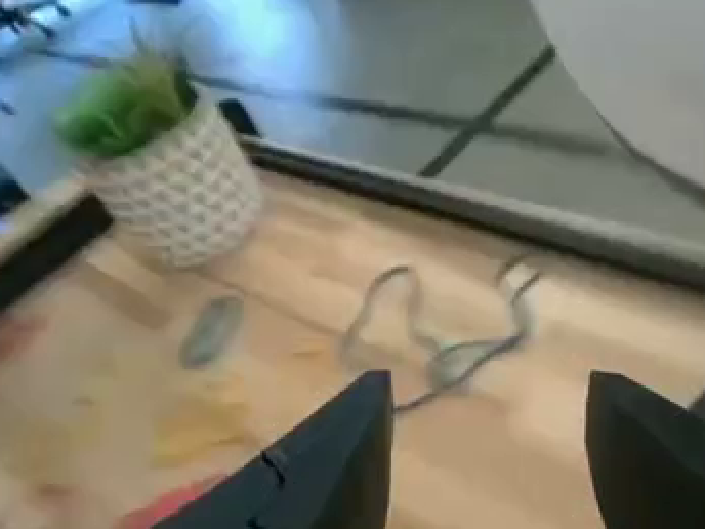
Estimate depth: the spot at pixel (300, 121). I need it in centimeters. 301.7cm
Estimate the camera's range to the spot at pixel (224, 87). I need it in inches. 141.0in
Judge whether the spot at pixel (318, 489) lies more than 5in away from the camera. no
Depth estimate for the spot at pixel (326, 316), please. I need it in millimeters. 543mm
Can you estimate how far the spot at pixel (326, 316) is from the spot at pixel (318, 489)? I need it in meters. 0.476m
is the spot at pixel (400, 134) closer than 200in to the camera yes
